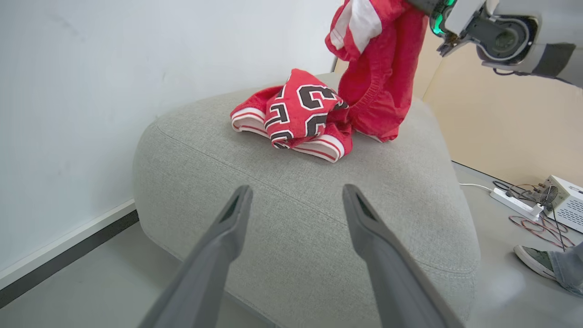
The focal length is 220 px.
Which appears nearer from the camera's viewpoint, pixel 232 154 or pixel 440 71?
pixel 232 154

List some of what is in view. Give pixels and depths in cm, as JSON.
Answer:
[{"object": "seat", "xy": [296, 236], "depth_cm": 27.0}, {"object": "power strip", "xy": [514, 203], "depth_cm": 106.1}, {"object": "jersey", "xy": [300, 113], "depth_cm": 26.4}]

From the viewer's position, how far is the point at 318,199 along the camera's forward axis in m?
0.28

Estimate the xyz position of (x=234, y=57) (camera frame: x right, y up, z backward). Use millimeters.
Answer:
(-162, 336, -644)

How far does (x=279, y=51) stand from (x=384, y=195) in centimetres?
75.4

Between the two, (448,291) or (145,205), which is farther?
(145,205)

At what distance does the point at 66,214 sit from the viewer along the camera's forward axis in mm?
408

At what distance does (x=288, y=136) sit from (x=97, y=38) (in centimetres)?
36.2

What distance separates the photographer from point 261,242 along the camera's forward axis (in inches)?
11.30

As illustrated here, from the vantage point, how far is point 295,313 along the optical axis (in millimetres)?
308

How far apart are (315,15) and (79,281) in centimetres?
119.5

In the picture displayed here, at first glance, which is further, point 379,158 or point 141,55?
point 141,55

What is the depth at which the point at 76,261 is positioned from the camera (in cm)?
45.3

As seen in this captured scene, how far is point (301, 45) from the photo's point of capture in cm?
97.3

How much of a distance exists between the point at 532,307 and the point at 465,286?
2.295 feet

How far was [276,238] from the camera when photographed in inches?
10.98

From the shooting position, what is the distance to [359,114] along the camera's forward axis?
336 millimetres

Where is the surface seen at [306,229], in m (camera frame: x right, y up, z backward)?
(0.020, -0.068, -0.268)
